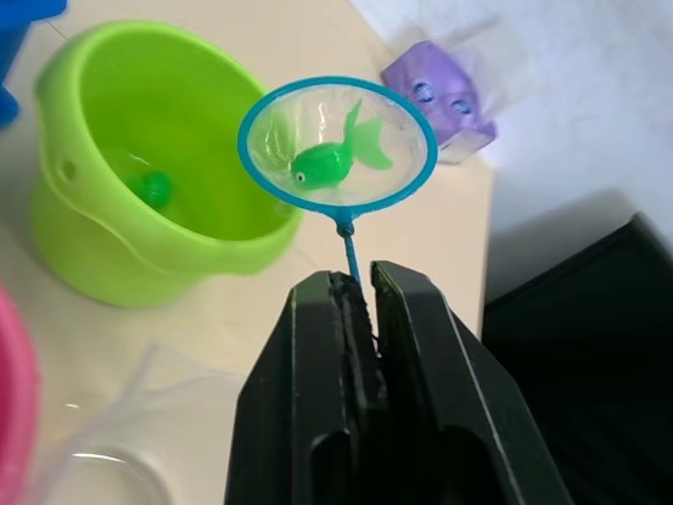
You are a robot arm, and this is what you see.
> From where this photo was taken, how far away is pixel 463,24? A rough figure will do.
623 mm
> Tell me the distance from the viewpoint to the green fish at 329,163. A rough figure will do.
175 mm
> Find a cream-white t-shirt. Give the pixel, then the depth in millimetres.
The camera can't see the cream-white t-shirt from here.
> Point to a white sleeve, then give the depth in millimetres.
I don't see the white sleeve anywhere in the frame.
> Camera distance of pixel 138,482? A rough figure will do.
204 mm
